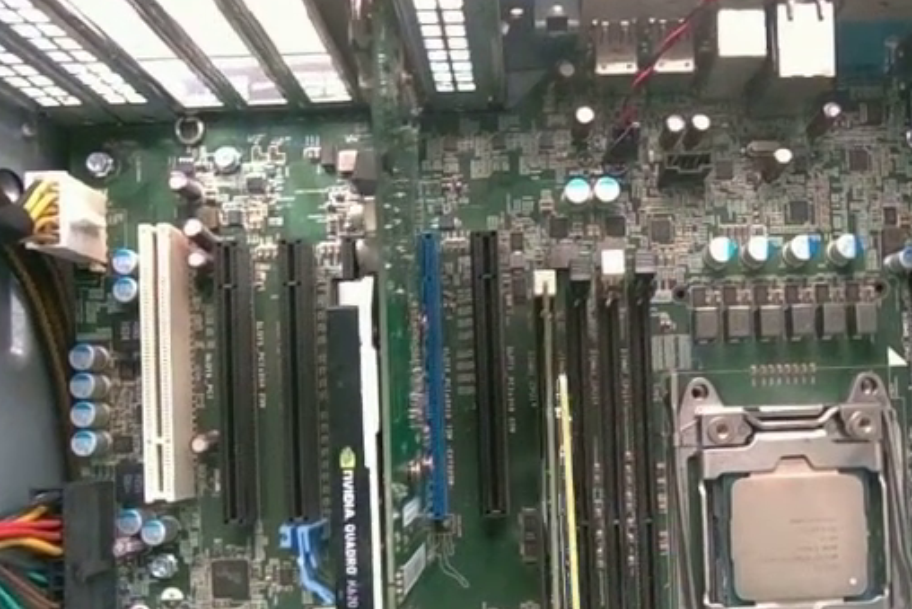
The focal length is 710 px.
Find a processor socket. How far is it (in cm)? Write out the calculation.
Location: (789, 529)
Opposite edges: (798, 460), (798, 600)
Size in pixels = 600 − 460 = 140 px
Real size ≈ 4.4 cm
Distance from the camera = focal length × real size ÷ size in pixels = 710 × 4.4 ÷ 140 = 22.3 cm
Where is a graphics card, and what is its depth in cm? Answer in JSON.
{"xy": [361, 484], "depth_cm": 16.2}
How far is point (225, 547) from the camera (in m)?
0.23
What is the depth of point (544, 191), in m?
0.23
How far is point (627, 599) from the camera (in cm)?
22.9
